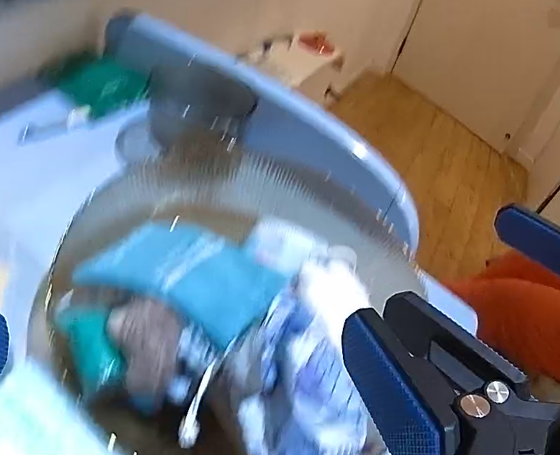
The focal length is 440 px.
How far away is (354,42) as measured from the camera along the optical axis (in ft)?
5.106

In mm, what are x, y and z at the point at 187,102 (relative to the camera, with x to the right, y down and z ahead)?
(-92, -127, 431)

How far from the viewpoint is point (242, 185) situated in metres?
0.383

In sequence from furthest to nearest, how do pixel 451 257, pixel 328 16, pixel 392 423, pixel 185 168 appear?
1. pixel 451 257
2. pixel 328 16
3. pixel 185 168
4. pixel 392 423

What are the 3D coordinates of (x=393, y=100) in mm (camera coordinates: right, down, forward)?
(611, -635, 2188)

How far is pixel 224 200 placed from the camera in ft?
1.255

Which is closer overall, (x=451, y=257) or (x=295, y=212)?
(x=295, y=212)

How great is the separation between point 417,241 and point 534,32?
6.632 ft

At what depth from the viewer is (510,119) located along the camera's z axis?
2.138 meters

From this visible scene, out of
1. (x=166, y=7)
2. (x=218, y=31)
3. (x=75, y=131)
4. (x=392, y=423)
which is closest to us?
(x=392, y=423)

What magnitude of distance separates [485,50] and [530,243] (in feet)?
7.430

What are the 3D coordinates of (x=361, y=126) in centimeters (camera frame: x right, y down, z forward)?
(37.4, -43.2, 190.8)

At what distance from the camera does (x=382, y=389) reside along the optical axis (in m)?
0.088

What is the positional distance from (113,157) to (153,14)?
0.294 metres

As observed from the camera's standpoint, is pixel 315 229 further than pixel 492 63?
No

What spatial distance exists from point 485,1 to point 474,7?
71mm

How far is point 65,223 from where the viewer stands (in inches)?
13.53

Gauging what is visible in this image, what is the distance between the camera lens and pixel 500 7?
1.808 m

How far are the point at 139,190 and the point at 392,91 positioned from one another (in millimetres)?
2178

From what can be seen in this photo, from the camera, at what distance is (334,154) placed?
40.5cm

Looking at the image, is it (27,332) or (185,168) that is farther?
(185,168)

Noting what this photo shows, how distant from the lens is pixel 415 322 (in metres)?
0.112

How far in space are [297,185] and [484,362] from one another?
0.961ft
